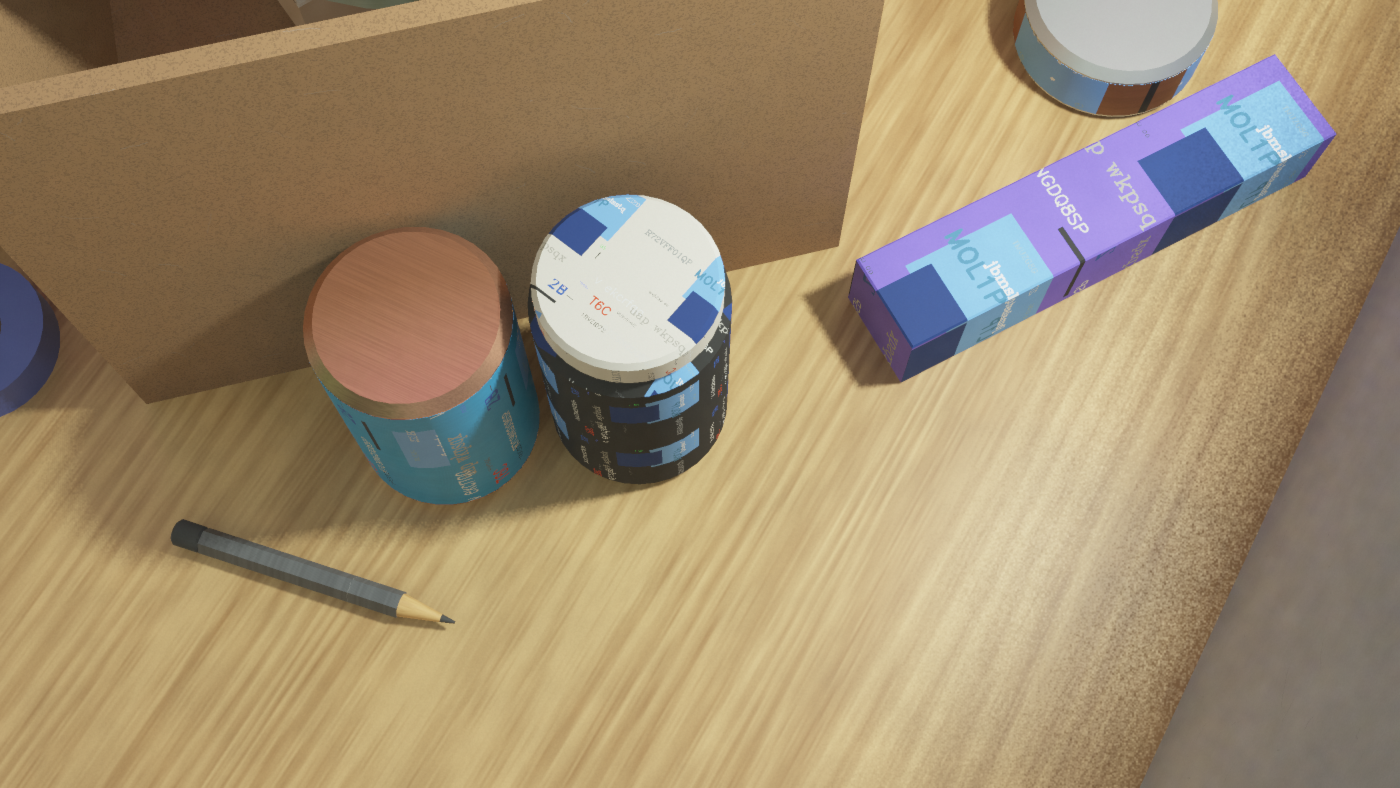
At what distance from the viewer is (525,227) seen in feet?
1.97

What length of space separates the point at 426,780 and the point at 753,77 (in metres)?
0.29

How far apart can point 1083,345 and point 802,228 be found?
12.9 centimetres

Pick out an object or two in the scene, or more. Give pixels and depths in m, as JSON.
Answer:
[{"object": "pencil", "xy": [301, 572], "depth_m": 0.626}, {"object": "jar", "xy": [633, 336], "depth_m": 0.538}]

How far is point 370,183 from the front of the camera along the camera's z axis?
544 mm

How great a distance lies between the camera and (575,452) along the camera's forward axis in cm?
63.7

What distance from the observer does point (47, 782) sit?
0.61 metres

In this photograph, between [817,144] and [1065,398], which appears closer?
[817,144]

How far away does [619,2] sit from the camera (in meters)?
0.48

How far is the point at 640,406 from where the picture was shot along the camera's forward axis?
56.0 centimetres

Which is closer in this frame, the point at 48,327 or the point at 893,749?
the point at 893,749

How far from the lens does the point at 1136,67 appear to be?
2.232 feet

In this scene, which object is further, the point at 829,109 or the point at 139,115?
the point at 829,109

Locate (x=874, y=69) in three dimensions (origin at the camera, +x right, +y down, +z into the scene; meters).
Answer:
(0.079, -0.147, 0.720)

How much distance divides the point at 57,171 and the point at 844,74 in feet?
0.86

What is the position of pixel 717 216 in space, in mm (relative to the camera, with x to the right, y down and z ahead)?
(7, -71, 633)

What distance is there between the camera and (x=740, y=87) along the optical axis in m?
0.55

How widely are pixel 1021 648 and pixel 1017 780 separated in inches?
2.02
